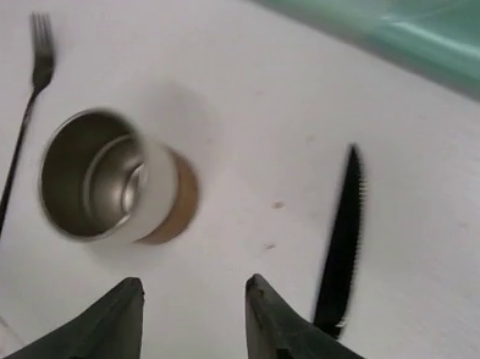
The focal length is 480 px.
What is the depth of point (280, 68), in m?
0.320
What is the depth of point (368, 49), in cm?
29.6
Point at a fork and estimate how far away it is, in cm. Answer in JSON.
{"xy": [40, 21], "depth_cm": 41.4}
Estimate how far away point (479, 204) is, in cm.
26.2
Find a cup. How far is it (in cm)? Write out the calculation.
Position in the image: (116, 186)
Endpoints: (41, 173), (196, 179)
Apparent span = √((196 − 41)² + (179 − 173)²) = 155 px
Physical span ≈ 9.7 cm
Depth = focal length × physical span ÷ apparent span = 480 × 9.7 ÷ 155 = 30.0 cm
